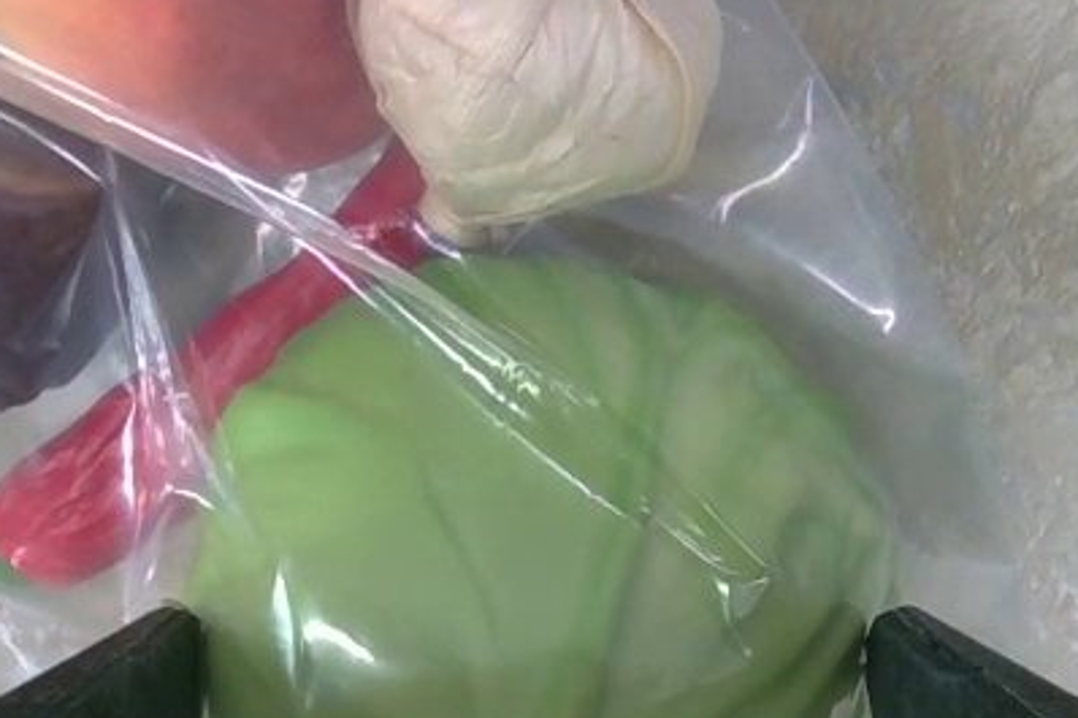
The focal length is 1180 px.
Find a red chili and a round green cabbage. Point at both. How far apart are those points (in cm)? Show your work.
Red chili: pixel (74, 505), depth ≈ 21.1 cm
Round green cabbage: pixel (545, 575), depth ≈ 13.6 cm
Offset across the image ≈ 8.6 cm
Depth offset = 21.1 - 13.6 = 7.5 cm
Total distance = √(offset across the image² + depth offset²) = √(8.6² + 7.5²) = 11.4 cm
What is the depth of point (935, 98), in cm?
17.9
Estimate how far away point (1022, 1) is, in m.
0.172
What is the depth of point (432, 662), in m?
0.134
